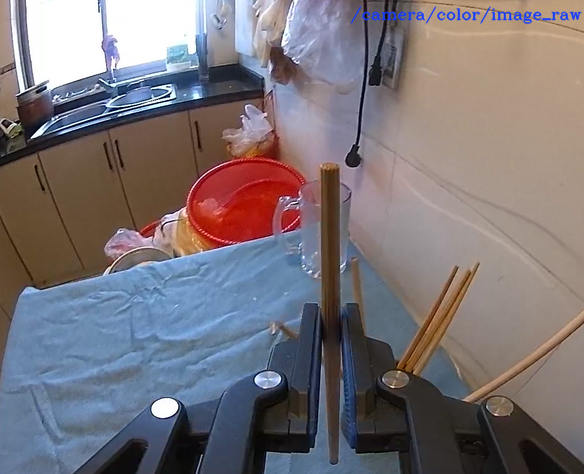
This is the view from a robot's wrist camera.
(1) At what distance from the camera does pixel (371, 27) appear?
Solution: 54.5 centimeters
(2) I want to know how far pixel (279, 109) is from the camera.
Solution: 121.9 centimeters
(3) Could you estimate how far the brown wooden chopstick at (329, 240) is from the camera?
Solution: 10.2 centimeters
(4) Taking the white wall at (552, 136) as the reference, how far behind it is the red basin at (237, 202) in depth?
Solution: 73.9 centimeters
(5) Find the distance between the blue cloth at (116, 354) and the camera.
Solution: 44.2 centimeters
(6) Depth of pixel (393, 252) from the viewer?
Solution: 71.7 centimeters
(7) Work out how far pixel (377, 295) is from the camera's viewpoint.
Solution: 53.4 centimeters
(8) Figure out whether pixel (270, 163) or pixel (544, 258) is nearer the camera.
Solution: pixel (544, 258)
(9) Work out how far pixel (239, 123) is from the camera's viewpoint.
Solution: 143.5 centimeters
